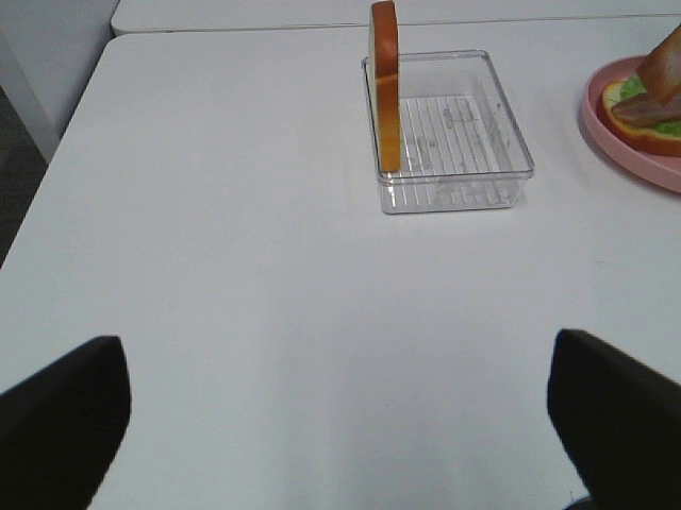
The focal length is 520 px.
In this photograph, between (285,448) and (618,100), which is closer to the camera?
(285,448)

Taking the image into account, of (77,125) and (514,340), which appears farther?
(77,125)

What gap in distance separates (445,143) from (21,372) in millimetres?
420

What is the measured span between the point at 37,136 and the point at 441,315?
0.495 metres

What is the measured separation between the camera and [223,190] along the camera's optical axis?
50.2 cm

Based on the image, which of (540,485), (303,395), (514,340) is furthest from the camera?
(514,340)

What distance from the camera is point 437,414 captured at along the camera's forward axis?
358mm

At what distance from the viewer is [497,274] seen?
0.434m

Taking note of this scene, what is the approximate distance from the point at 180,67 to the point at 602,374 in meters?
0.635

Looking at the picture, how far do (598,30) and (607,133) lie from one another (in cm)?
25.0

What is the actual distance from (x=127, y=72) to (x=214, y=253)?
31.3cm

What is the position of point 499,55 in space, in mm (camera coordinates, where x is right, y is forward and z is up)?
(196, 644, 215)

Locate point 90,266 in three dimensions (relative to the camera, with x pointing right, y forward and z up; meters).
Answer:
(-0.209, 0.447, -0.029)

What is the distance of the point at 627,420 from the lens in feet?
0.302

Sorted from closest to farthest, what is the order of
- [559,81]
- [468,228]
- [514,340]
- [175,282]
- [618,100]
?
[514,340]
[175,282]
[468,228]
[618,100]
[559,81]

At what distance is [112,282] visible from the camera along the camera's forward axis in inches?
17.15

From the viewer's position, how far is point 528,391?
369 millimetres

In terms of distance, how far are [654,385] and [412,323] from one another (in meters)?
0.317

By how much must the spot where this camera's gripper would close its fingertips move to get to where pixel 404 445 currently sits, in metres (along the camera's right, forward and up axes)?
(0.043, 0.225, -0.108)

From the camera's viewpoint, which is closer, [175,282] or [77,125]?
[175,282]

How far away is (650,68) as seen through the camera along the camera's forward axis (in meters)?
0.503

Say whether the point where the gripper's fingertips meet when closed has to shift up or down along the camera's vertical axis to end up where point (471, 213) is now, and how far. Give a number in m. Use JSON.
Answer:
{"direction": "up", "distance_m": 0.049}

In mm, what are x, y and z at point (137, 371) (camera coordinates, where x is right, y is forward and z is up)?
(-146, 384, -102)

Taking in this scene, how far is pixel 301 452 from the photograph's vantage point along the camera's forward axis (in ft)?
1.129

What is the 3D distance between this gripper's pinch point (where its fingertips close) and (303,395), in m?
0.263

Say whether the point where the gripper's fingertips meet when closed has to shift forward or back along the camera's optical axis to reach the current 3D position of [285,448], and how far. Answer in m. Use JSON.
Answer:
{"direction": "forward", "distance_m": 0.225}

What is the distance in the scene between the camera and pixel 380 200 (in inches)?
19.44
